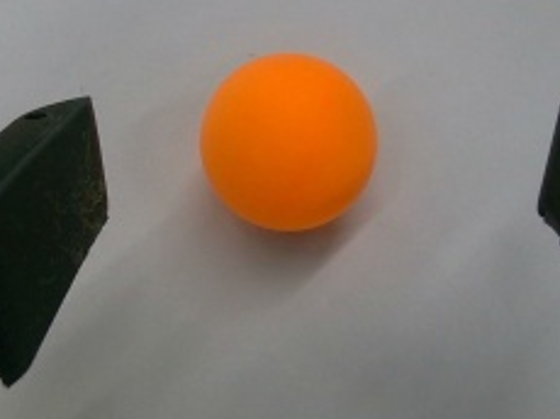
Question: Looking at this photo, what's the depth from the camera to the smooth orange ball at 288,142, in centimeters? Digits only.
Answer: 10.6

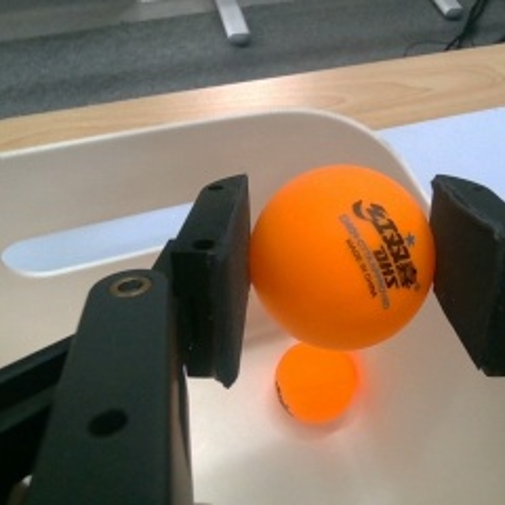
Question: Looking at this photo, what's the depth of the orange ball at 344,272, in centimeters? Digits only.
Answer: 9.8

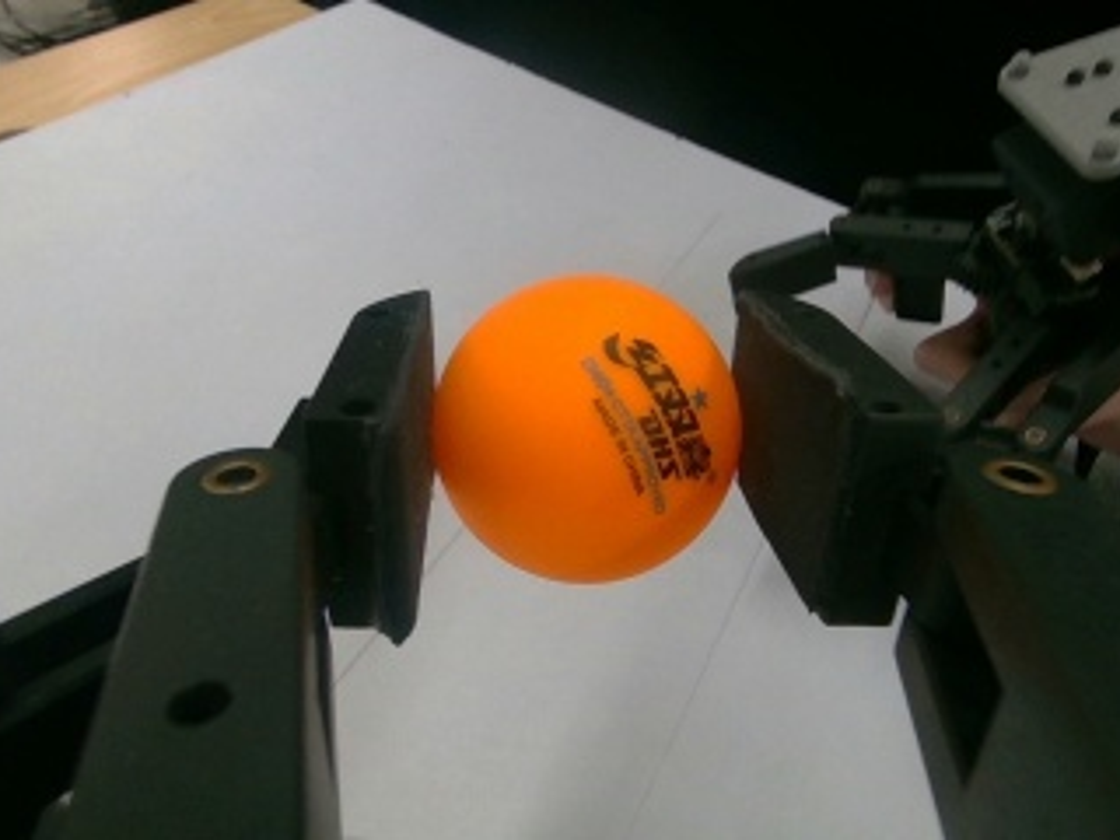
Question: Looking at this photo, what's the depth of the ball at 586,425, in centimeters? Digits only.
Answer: 9.8

